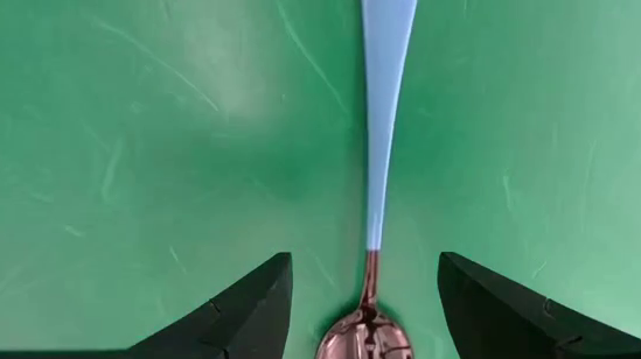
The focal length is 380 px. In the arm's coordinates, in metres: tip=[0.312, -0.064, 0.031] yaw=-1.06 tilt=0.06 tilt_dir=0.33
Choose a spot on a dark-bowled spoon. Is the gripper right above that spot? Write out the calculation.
Dark-bowled spoon: pixel (366, 349)
Where the gripper would land: (366, 232)
Offset right in the picture ~ -0.001 m
Offset up in the picture ~ -0.040 m
Picture right, in the arm's axes = (cos(yaw), sin(yaw)) = (cos(-1.06), sin(-1.06)) = (0.489, -0.872)
Picture up, in the arm's axes = (-sin(yaw), cos(yaw)) = (0.872, 0.489)
Move = offset right * picture right + offset up * picture up = -0.001 * (0.489, -0.872) + (-0.040) * (0.872, 0.489) = (-0.035, -0.019) m
Target = tip + move = (0.312, -0.064) + (-0.035, -0.019) = (0.277, -0.083) m
Length of the move = sqrt((-0.035)**2 + (-0.019)**2) = 0.040 m
Lined up (within 0.02 m)? 0.040 >= 0.02, so no
